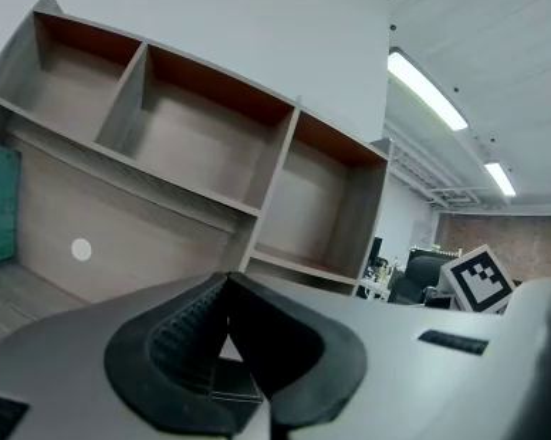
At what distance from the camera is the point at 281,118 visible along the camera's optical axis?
0.412m

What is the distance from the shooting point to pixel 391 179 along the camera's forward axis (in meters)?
4.180

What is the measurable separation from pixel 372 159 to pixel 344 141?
0.307 feet

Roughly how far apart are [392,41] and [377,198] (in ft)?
6.647

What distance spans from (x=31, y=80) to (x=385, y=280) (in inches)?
130.54

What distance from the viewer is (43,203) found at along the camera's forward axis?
0.976 ft

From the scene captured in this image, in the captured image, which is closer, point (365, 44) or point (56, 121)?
point (56, 121)

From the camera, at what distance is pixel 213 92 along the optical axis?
375mm

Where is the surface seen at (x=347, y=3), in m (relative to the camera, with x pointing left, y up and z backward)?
(-0.318, 0.756, -0.545)

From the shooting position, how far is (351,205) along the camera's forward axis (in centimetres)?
53.2

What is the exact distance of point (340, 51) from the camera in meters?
0.538

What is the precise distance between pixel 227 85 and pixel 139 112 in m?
0.208

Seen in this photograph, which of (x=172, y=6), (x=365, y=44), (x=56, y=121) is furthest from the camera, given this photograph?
(x=365, y=44)

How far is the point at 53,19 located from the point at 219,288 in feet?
1.850

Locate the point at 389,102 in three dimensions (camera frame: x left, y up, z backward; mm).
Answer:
(-1470, 1340, -2323)

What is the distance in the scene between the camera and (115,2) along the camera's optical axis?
26.4 cm

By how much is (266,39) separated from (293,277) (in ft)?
2.031

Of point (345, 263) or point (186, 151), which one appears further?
point (345, 263)

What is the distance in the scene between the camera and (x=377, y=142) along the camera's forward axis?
0.501 m

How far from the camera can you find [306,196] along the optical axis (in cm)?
53.0

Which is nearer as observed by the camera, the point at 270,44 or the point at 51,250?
the point at 51,250

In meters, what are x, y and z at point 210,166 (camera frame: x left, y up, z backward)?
(0.137, 0.113, -0.435)

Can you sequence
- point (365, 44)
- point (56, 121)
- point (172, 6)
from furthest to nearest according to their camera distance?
point (365, 44) → point (172, 6) → point (56, 121)
